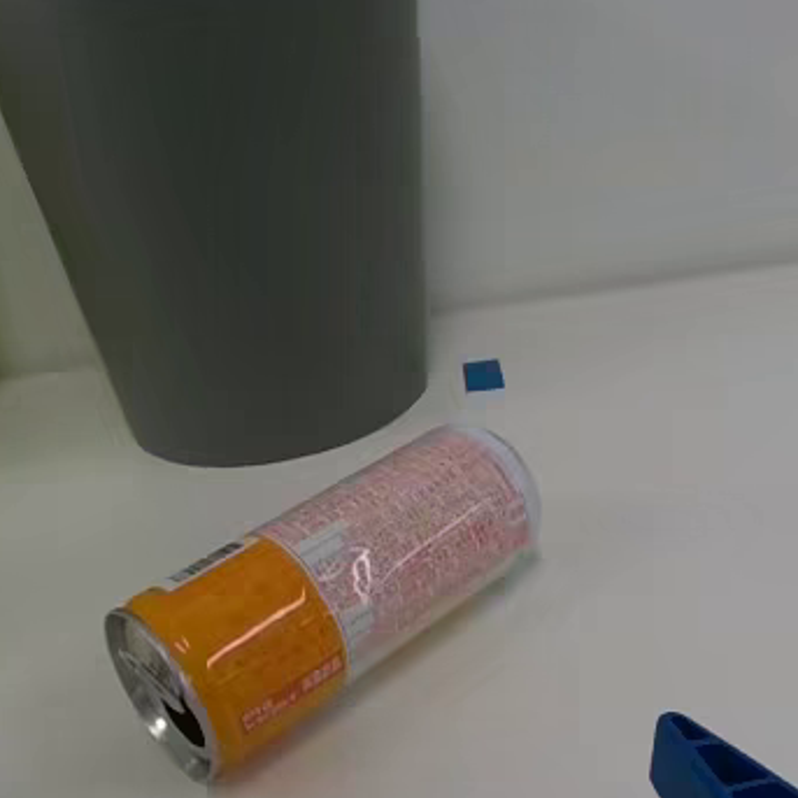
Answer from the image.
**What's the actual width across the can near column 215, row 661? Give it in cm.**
Maybe 4.9cm.

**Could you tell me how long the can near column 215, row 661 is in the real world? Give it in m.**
close to 0.138m

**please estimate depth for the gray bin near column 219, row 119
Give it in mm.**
It's 335mm away.

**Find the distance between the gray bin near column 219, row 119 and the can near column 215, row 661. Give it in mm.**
I get 210mm.

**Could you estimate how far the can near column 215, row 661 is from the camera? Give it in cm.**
Depth: 22.7cm.

